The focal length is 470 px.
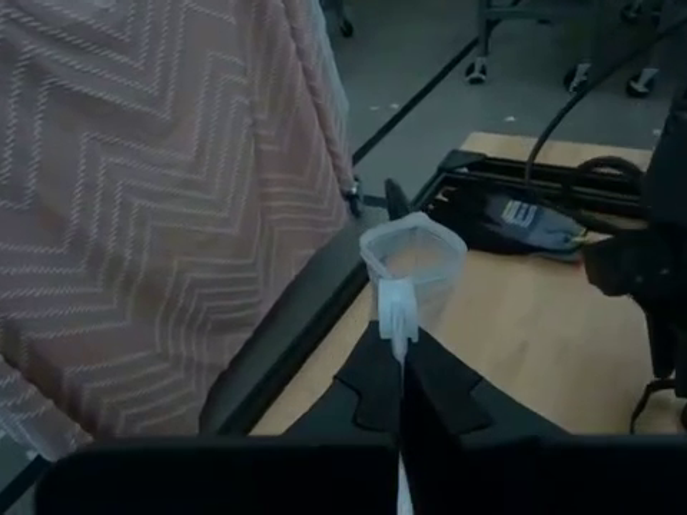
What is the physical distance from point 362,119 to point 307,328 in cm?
242.4

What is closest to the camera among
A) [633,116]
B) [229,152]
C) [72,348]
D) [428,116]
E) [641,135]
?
[72,348]

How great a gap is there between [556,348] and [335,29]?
4361mm

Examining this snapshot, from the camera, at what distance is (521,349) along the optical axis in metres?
0.482

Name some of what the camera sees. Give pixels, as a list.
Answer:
- clear bag (412, 258)

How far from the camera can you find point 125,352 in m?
1.031

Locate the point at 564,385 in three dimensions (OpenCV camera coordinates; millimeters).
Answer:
(216, 125, 442)

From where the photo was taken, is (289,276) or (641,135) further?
(641,135)

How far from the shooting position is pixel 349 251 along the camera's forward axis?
1.781m

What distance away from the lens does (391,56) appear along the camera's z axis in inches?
138.16

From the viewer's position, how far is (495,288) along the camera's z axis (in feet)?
1.822

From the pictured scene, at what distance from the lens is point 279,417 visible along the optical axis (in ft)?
1.572

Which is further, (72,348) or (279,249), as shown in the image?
(279,249)

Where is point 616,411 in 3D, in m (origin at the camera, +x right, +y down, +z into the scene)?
(0.250, 0.141, 0.412)

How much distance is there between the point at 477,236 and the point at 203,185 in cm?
75.3

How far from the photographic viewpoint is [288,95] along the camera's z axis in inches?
50.63

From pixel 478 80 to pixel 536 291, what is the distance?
2679 mm

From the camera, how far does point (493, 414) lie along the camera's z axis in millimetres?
63
